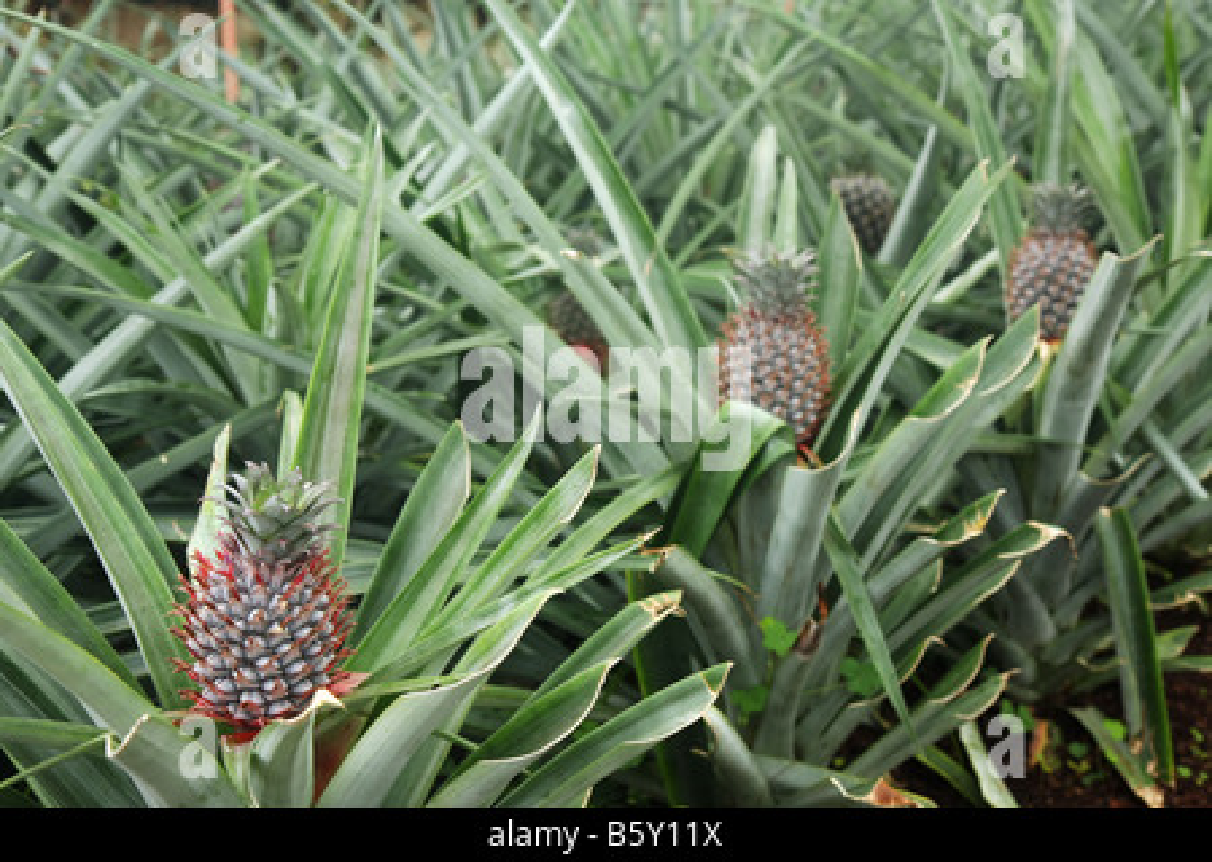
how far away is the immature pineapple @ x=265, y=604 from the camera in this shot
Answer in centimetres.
126.4 cm
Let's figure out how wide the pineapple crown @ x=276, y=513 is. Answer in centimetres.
8.5 cm
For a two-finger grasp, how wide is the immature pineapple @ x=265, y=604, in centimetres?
11.7 cm
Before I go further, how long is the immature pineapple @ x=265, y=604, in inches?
7.5 in
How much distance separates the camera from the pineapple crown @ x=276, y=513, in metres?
1.242 m
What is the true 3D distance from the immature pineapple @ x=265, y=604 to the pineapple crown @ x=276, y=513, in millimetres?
72 mm
